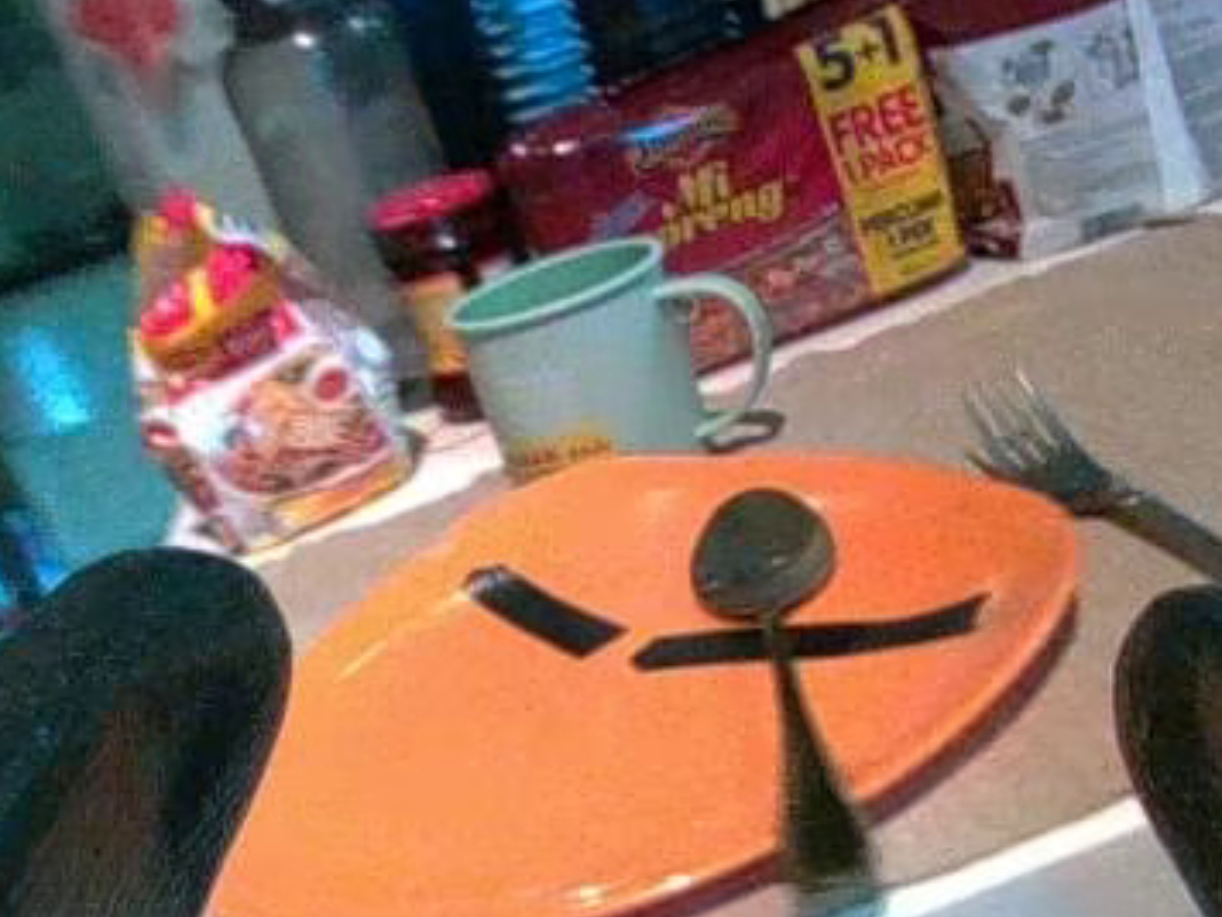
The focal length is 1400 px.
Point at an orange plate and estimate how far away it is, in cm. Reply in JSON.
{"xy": [650, 702], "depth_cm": 37.4}
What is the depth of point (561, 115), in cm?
59.5
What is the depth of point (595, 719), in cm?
37.5
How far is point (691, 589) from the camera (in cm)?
42.1
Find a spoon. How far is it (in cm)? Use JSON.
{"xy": [784, 664], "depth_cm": 35.4}
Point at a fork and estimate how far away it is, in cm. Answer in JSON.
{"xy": [1079, 475], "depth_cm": 40.4}
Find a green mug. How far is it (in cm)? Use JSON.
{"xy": [588, 355], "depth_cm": 47.7}
